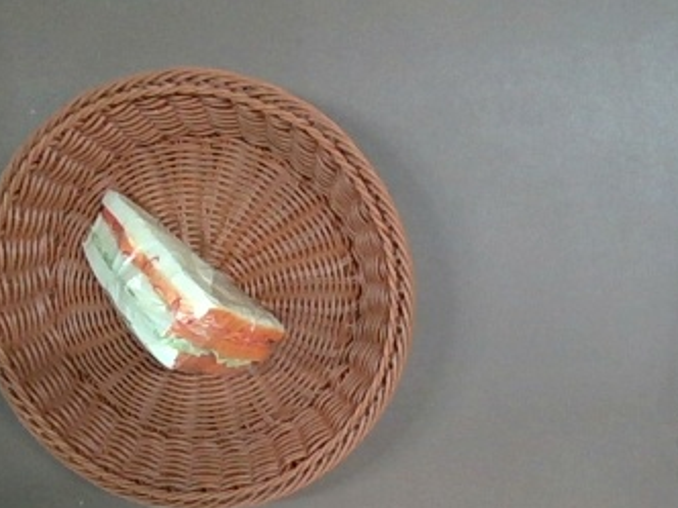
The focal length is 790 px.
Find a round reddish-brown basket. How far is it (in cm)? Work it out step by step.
Location: (246, 172)
Endpoints: (37, 132), (353, 448)
Size in pixels = sqrt((353 - 37)^2 + (448 - 132)^2) = 447 px
Real size: about 29.0 cm
Distance = focal length * real size / size in pixels = 790 * 29.0 / 447 = 51.3 cm
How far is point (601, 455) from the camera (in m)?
0.600
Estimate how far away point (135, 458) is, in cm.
57.0
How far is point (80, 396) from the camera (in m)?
0.572
